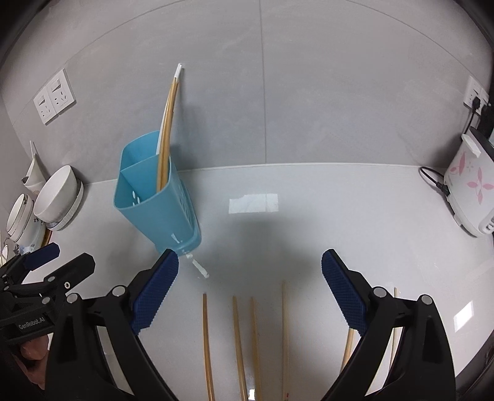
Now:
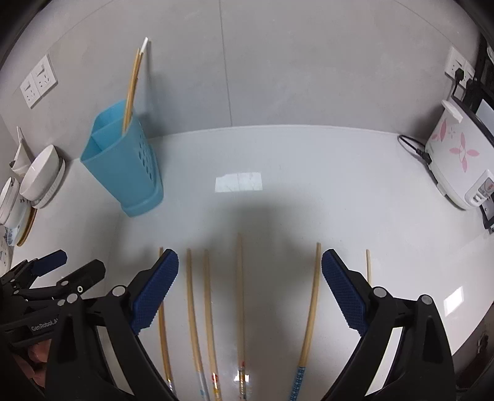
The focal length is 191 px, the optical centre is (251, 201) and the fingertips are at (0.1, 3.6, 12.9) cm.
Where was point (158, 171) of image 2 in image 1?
[193, 211]
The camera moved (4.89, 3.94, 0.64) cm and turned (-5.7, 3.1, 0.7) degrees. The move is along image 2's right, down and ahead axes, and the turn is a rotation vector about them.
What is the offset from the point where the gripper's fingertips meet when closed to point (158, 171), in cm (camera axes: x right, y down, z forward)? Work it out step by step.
In image 1: (193, 211)
Lens distortion: too large to triangulate
Depth by eye ≈ 30.8 cm
Right of the camera ≈ -16.6 cm
Down from the camera ≈ -5.3 cm
Offset = (right, down, depth) − fingertips = (-16.6, -5.3, 30.8) − (0.1, 3.6, 12.9) = (-16.7, -8.9, 17.9) cm
Between the fingers? no
